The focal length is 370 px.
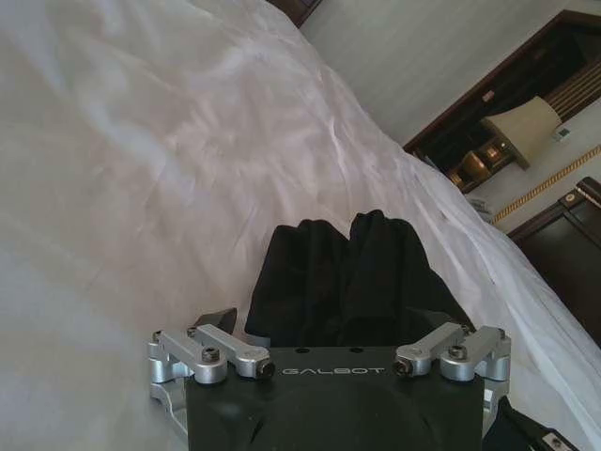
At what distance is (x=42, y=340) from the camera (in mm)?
131

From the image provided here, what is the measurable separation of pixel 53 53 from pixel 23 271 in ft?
0.480

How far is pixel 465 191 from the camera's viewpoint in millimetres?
2650

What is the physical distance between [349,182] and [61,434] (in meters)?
0.462

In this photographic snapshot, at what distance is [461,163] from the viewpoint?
2.559 m

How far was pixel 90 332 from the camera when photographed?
146mm

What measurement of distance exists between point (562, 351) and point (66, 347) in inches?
37.98

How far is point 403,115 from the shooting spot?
138.38 inches

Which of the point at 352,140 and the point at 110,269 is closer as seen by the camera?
the point at 110,269

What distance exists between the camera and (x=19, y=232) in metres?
0.145

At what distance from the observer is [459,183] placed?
255.8 centimetres

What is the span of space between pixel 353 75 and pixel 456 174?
1.371 m

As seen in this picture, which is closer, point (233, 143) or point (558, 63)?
point (233, 143)

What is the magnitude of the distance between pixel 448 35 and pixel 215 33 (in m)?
3.260

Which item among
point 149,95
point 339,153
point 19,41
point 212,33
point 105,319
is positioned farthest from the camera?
point 339,153

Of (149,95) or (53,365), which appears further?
(149,95)

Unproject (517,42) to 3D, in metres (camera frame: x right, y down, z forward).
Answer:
(1.862, -1.617, 3.175)

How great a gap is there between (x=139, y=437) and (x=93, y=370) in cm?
3.0

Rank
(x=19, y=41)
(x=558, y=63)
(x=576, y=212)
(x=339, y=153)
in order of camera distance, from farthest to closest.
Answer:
(x=558, y=63) > (x=576, y=212) > (x=339, y=153) > (x=19, y=41)

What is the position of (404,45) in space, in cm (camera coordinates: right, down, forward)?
(87.8, -158.4, 316.7)

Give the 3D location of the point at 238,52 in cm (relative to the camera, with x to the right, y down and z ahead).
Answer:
(-9.2, -26.0, 53.9)

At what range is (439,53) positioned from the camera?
126.30 inches

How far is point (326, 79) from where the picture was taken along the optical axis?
106.6cm
